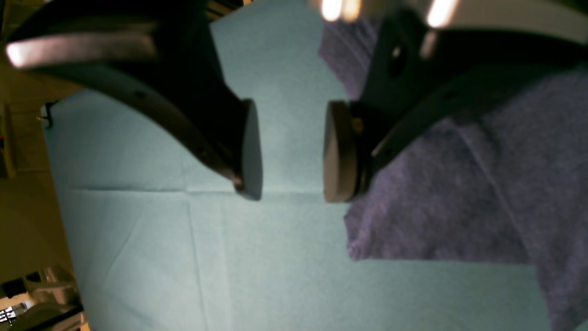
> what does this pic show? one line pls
An open two-finger gripper above a teal surface with a dark greyish-purple cloth lying on it.
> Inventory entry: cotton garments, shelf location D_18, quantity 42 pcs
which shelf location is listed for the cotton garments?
The listed shelf location is D_18.
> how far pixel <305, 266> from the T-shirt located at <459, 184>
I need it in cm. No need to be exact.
15 cm
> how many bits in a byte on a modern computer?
Eight bits
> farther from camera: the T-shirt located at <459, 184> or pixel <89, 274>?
Pixel <89, 274>
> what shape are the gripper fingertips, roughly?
They're narrow and elongated with flat inner faces.
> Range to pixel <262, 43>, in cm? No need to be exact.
22 cm
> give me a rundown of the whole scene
A dark two-finger gripper is held open over a pale teal surface with visible crease lines. A dark greyish-purple piece of fabric lies on the right, partly behind the gripper. Past the left edge of the surface there's a dim brown area with some blurry clutter at the bottom.
